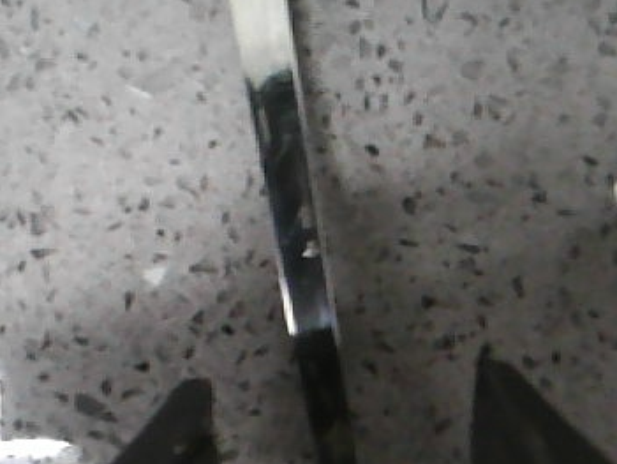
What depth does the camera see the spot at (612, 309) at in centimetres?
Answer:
13.4 cm.
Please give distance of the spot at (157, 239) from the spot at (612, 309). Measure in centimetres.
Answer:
7.1 cm.
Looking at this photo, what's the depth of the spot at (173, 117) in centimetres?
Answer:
13.1 cm.
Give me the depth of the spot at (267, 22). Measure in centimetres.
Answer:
12.7 cm.
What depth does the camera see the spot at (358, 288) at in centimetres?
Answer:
13.3 cm.
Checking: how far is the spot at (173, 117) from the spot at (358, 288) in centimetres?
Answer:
3.8 cm.
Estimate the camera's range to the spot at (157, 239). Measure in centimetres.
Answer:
13.3 cm.
